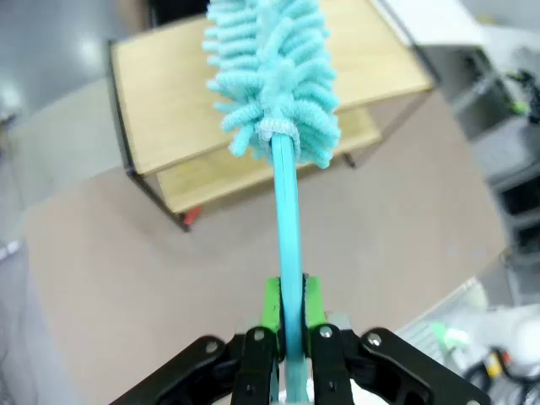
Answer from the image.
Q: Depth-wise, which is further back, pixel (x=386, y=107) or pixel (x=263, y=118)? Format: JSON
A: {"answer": "pixel (x=386, y=107)"}
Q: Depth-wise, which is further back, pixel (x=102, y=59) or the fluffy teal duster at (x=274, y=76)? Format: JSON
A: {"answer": "pixel (x=102, y=59)"}
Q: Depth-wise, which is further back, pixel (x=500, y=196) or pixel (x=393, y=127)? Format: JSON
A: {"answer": "pixel (x=500, y=196)"}
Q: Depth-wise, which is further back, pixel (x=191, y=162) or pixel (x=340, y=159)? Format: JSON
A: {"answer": "pixel (x=340, y=159)"}
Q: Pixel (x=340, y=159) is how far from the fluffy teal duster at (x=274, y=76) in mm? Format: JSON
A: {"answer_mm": 617}
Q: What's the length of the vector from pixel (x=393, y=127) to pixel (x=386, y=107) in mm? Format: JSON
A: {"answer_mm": 63}
